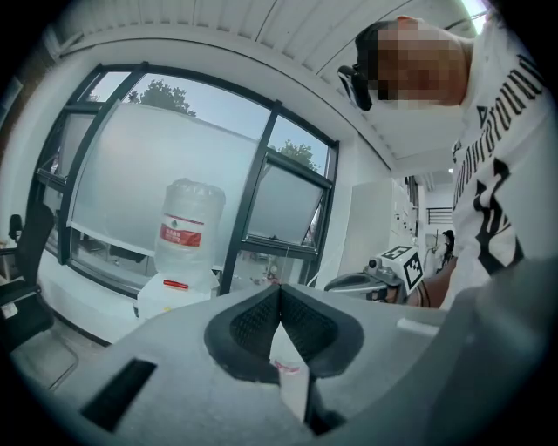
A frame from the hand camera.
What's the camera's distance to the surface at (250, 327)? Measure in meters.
0.064 meters.

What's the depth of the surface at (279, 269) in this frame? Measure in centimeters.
142.9 centimeters.

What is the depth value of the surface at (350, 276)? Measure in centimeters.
22.7 centimeters.

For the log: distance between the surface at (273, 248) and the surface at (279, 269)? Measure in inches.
16.0 inches.

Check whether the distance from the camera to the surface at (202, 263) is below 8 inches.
No.

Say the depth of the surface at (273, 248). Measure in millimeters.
1163 millimeters.

